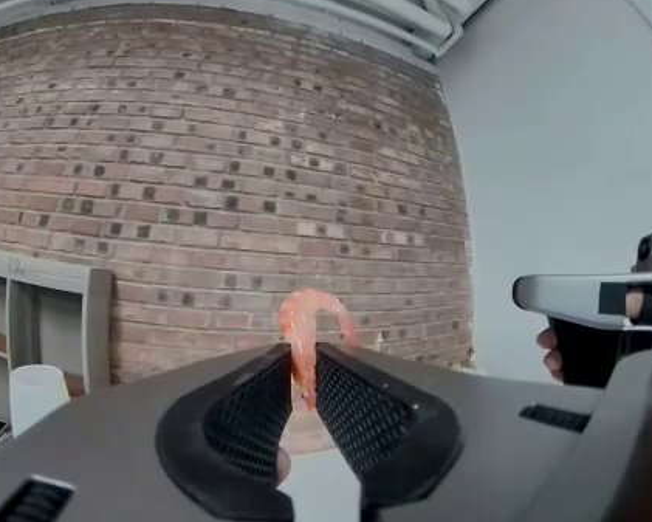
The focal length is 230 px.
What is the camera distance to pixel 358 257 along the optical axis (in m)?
0.791

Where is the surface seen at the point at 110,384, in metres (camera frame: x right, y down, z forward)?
(-0.581, 0.369, 0.463)

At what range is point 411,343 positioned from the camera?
0.860m

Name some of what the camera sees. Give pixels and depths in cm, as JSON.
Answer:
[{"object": "brick wall", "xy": [195, 149], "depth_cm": 59.7}]

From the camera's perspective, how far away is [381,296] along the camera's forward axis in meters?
0.818

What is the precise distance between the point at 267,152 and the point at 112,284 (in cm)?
61.4

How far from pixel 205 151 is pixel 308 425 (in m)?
0.928

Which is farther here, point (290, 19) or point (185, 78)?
point (290, 19)

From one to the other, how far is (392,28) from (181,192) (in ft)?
3.923

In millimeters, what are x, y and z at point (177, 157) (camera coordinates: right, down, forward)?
(-445, -307, 575)

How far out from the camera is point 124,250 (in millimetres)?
512

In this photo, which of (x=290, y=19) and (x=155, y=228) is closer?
(x=155, y=228)

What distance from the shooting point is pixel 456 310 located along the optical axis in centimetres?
97.1

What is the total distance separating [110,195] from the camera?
19.46 inches

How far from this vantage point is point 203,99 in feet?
1.989

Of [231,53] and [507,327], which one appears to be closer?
[231,53]

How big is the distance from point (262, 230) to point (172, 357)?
448 millimetres

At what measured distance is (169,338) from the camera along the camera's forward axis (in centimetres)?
55.2
